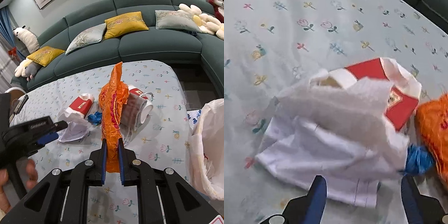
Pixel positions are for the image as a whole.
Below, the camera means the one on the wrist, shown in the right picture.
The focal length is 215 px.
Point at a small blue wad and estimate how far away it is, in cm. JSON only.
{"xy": [418, 160], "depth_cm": 19.9}
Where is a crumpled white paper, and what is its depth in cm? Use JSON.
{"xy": [327, 154], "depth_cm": 15.2}
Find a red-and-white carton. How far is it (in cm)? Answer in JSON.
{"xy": [397, 103], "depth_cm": 20.0}
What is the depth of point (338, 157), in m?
0.151
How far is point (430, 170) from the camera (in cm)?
22.7
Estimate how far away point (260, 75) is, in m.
0.188
